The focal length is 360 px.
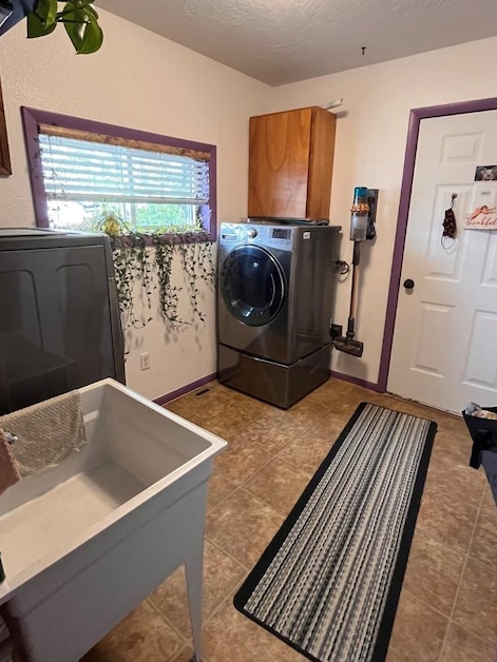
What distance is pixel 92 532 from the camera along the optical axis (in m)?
0.71

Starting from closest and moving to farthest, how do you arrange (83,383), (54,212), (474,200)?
(83,383) → (54,212) → (474,200)

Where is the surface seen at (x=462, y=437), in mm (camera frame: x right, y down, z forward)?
(1422, 699, 2419)

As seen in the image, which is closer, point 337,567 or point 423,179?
point 337,567

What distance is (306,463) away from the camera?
7.11ft

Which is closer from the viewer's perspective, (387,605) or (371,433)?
(387,605)

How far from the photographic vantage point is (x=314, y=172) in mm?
2561

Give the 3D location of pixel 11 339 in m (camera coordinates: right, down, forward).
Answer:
(-0.76, 0.02, 1.16)

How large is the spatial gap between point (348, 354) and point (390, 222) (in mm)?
1114

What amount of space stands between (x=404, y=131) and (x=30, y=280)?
8.20 ft

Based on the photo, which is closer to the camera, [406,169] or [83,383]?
[83,383]

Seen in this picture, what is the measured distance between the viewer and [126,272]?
2219 mm

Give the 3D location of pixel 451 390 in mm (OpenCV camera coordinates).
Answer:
(1476, 423, 2635)

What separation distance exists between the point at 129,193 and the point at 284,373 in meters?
1.60

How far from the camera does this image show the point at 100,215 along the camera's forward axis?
2.09 meters

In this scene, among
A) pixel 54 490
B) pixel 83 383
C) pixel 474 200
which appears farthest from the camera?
pixel 474 200

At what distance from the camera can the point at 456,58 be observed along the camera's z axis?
212 cm

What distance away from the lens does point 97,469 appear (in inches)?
49.5

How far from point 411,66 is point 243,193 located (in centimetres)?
143

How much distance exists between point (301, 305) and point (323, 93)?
1659 mm

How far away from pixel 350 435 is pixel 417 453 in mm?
404

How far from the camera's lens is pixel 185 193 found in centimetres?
253

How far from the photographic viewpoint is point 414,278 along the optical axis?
2.61 m
